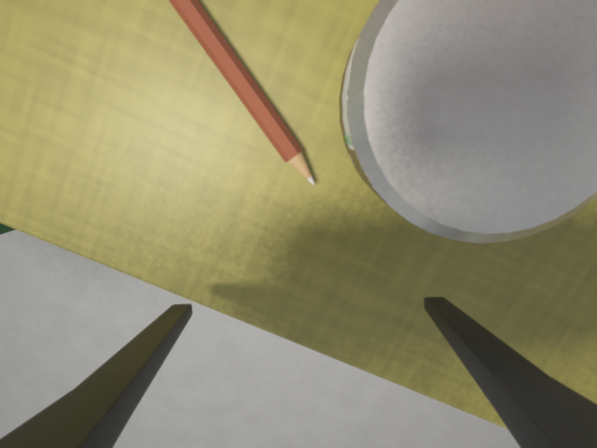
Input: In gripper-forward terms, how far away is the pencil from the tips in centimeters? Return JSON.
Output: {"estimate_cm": 1.2}
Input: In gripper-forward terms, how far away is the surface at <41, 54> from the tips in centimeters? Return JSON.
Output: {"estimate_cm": 2.0}
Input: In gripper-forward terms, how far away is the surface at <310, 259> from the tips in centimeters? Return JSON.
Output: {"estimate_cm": 2.1}
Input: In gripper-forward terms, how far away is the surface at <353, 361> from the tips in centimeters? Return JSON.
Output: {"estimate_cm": 2.3}
